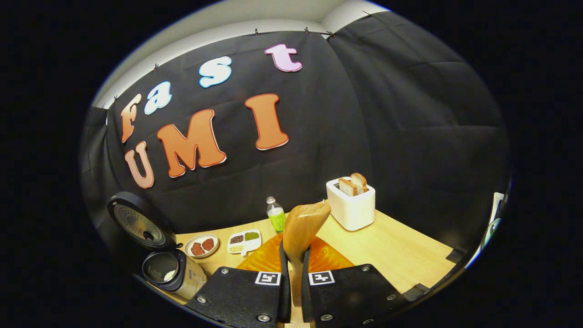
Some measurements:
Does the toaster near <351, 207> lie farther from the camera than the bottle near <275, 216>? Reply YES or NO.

NO.

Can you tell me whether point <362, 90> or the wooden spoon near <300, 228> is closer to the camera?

The wooden spoon near <300, 228>.

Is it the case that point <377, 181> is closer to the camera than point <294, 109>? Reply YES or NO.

NO.

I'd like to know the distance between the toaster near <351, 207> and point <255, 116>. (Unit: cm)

Around 62.0 centimetres.

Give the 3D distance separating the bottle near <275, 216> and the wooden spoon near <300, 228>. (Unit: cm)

Around 42.2 centimetres.

